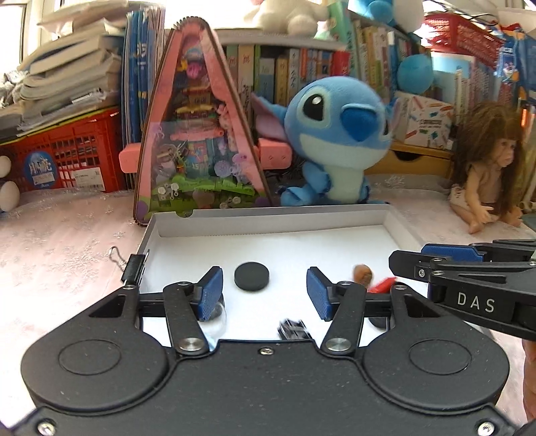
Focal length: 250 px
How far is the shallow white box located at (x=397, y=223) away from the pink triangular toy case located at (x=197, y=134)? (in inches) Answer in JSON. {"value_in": 10.6}
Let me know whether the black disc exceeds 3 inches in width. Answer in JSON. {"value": false}
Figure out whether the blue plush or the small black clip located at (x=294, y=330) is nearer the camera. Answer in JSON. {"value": "small black clip"}
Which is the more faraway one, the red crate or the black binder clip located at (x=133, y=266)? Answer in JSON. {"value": "red crate"}
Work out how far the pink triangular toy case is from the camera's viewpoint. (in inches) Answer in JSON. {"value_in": 10.7}
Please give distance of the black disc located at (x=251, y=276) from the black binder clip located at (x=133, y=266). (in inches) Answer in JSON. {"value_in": 4.3}
